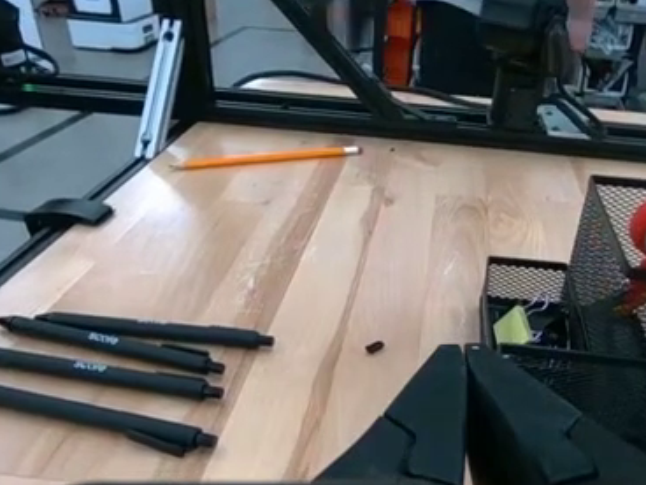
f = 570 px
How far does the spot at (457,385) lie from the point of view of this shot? 8 centimeters
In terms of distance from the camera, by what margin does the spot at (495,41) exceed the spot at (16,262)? 13 centimeters
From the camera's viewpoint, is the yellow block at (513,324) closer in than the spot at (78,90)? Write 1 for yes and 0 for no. 1
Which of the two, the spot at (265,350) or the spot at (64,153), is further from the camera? the spot at (64,153)
